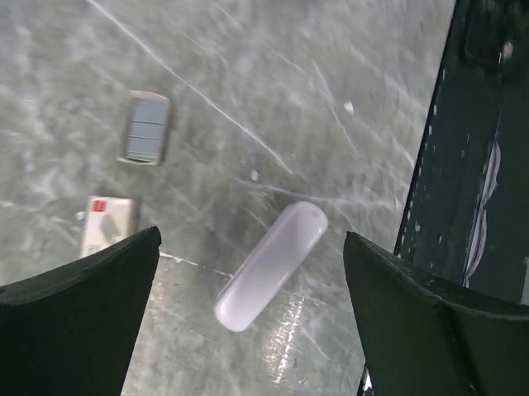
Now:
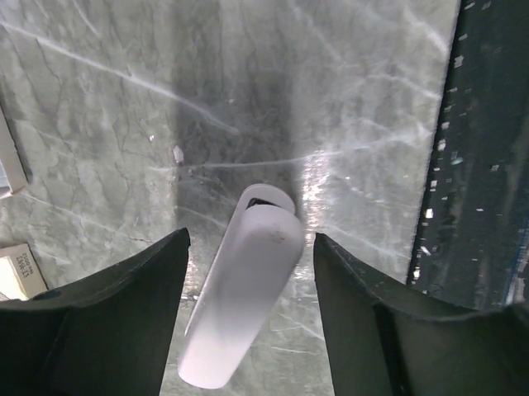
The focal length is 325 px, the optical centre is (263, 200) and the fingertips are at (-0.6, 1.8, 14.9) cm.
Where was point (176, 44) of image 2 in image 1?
[272, 120]
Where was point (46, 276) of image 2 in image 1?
[138, 227]
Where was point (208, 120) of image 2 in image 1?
[278, 162]
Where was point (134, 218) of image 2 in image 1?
[213, 206]
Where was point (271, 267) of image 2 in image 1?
[306, 233]
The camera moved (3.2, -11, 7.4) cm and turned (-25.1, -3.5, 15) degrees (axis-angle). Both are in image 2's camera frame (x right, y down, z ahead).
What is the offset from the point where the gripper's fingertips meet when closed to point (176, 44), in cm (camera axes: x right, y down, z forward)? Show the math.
In image 1: (272, 120)
Lens distortion: small
Corrected for the turn = (272, 120) rotated by (25.1, 3.5, -15) degrees = (248, -63)
Disparity in y = -63 − 44 = -107 px
Pixels from centre = -63 − 200 = -263 px
Depth = (focal length × move down − pixels from centre × move ahead) / disparity = (325 × (-11) − (-263) × 7.4) / (-107) = (-3575 − (-1946.2)) / (-107) = -1628.8 / (-107) = 15.2 cm
Right of the camera = (x − centre x) × depth / focal length = (176 − 263) × 15.2 / 325 = -4.1 cm
Down from the camera = (y − centre y) × depth / focal length = (44 − 200) × 15.2 / 325 = -7.3 cm
From the fingertips = (right, down, depth) − fingertips = (-4.1, -7.3, 15.2) − (-0.6, 1.8, 14.9) = (-3.5, -9.1, 0.3) cm
Between the fingers? no
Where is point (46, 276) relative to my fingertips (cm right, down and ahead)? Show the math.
In image 1: (138, 227)
Lens distortion: small
Corrected for the turn = (138, 227) rotated by (25.1, 3.5, -15) degrees = (148, 113)
Disparity in y = 113 − 276 = -163 px
Pixels from centre = 113 − 200 = -87 px
Depth = (focal length × move down − pixels from centre × move ahead) / disparity = (325 × (-11) − (-87) × 7.4) / (-163) = (-3575 − (-643.8)) / (-163) = -2931.2 / (-163) = 18.0 cm
Right of the camera ≈ -12.2 cm
Down from the camera ≈ 4.3 cm
From the fingertips = (right, down, depth) − fingertips = (-12.2, 4.3, 18.0) − (-0.6, 1.8, 14.9) = (-11.6, 2.5, 3.1) cm
Between the fingers? no
